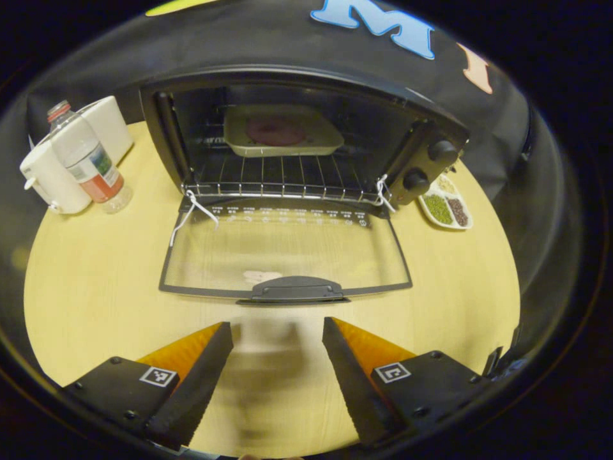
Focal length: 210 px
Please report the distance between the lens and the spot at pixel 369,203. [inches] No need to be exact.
10in
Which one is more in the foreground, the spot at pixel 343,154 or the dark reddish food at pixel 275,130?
the dark reddish food at pixel 275,130
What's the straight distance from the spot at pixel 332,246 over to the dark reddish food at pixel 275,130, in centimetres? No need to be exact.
20cm
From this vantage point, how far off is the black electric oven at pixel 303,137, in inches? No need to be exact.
10in
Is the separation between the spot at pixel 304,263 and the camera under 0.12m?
no
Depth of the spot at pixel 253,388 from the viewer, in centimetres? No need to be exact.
14cm
